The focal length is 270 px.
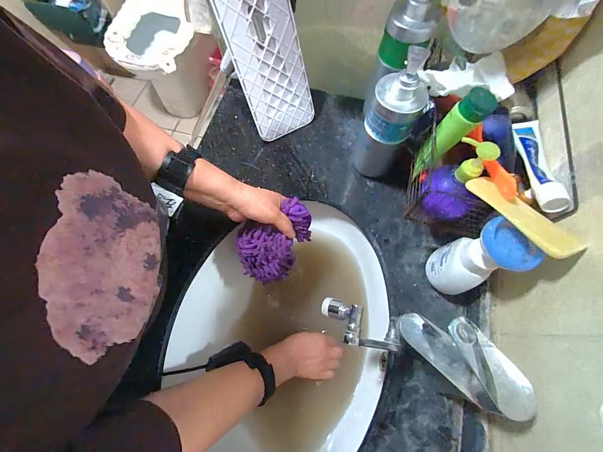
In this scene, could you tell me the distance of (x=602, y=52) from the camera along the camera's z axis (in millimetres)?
333

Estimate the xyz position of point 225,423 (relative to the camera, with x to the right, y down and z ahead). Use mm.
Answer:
(-89, 233, 323)

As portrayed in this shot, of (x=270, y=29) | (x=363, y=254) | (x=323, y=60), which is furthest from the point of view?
(x=323, y=60)

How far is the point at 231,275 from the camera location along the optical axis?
540mm

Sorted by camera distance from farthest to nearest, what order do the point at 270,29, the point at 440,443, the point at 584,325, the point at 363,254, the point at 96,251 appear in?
1. the point at 363,254
2. the point at 270,29
3. the point at 440,443
4. the point at 584,325
5. the point at 96,251

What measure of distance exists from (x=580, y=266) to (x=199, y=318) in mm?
540

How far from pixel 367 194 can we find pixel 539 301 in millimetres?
298

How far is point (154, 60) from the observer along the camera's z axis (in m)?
1.151

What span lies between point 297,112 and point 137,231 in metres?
0.413

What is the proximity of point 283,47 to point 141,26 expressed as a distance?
1.294 meters

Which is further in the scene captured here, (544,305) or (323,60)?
(323,60)

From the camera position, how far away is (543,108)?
0.409 m

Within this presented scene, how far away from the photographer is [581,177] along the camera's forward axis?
0.313 meters

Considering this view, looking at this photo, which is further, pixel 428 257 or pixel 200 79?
pixel 200 79

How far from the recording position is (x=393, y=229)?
0.507m

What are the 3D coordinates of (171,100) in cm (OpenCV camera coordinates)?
(-65.5, -63.5, 138.5)

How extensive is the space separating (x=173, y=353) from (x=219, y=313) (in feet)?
0.327

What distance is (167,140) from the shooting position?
14.14 inches

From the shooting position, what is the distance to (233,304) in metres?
0.540

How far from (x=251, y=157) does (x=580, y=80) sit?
0.506 m

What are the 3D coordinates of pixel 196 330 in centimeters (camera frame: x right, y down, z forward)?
(-18.9, 18.8, 49.3)

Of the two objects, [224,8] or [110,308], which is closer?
[110,308]

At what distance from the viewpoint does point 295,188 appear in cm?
53.3
